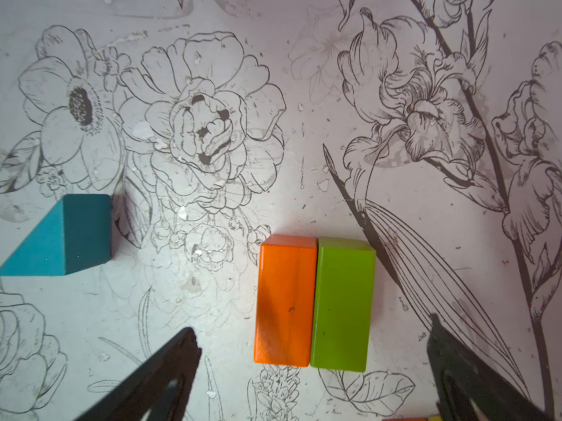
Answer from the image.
How far are you from the orange brick at (285, 298)? Measure from the fingertips. No need to be exact. Tell me briefly.
About 3 cm straight-line.
Going 6 cm along the direction the fingers point: short of the green brick at (342, 303) still? Write 1 for yes and 0 for no.
0
In this wrist-cam shot, is the green brick at (342, 303) on the left or the right side of the fingers? Tell me briefly.
Going by the photo, right.
Find the offset of the teal triangle at (59, 237) from the fingertip point, expressed in the gripper frame. No need to be exact. Reply in plain English.
13 cm left, 2 cm up and 4 cm forward in the gripper frame.
